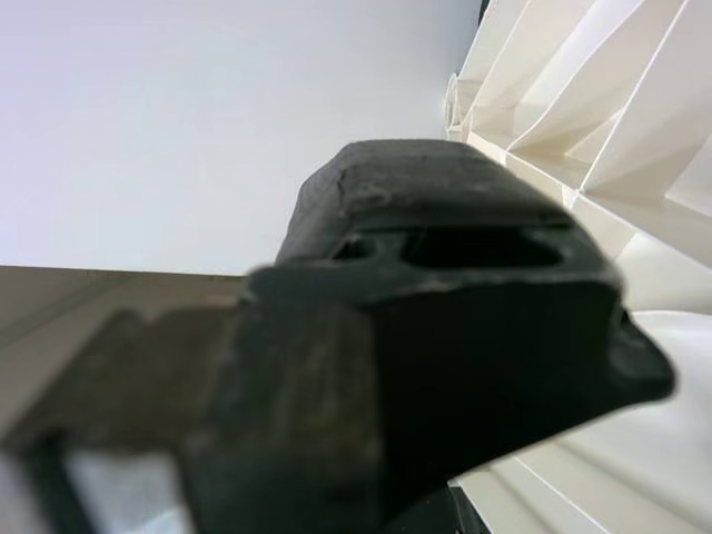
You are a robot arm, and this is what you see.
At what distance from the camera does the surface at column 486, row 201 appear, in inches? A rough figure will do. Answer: 3 in.
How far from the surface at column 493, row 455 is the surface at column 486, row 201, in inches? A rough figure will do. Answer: 2 in.
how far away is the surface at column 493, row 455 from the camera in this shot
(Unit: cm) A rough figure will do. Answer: 6 cm.
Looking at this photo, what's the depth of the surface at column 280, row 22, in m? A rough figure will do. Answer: 0.46 m.
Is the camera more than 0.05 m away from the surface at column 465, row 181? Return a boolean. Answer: True
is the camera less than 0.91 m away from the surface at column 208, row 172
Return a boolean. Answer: True
